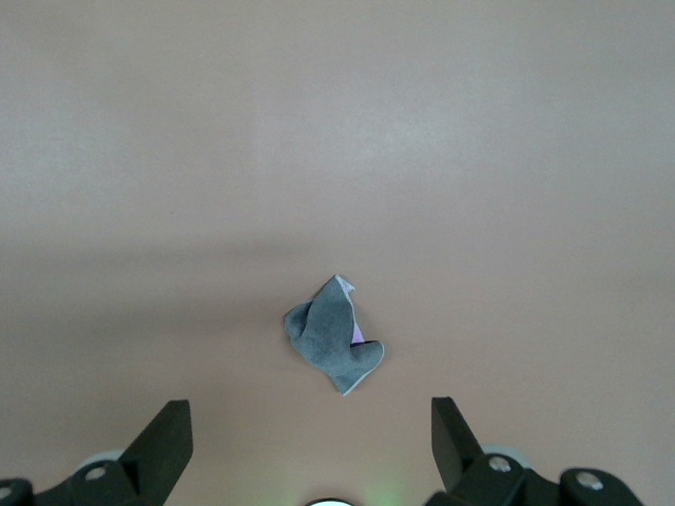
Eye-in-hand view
**Question:** What depth does the camera see pixel (150, 45) at? Measure in mm.
**Answer:** Looking through the camera, pixel (150, 45) is about 570 millimeters away.

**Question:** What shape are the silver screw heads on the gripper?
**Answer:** The silver screw heads are round.

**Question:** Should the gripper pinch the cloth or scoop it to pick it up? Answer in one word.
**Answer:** Pinch

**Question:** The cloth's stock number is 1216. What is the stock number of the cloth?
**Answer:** It is 1216.

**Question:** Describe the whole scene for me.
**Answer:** A small crumpled blue-grey cloth with a bit of pale purple showing lies on a plain beige surface. Two black gripper fingers reach in from the bottom corners, and nothing else is lying on the surface.

**Question:** Estimate how far from the lens the towel near (330, 335) is. Measure in mm.
**Answer:** From where the picture was taken, the towel near (330, 335) is about 602 millimeters away.

